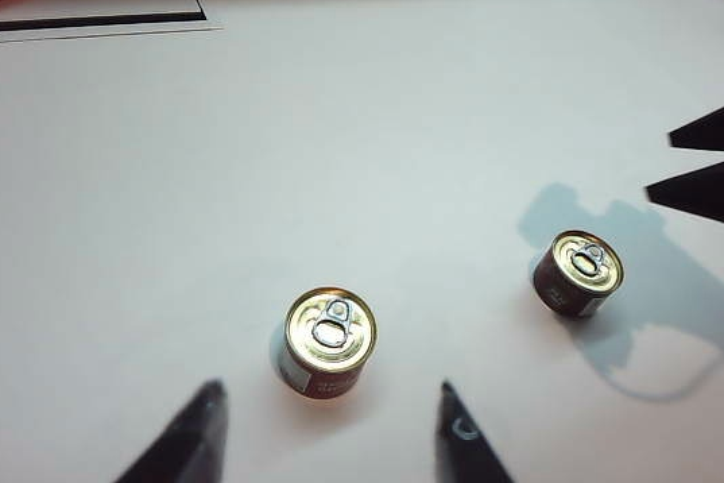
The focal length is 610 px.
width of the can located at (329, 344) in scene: 5 cm
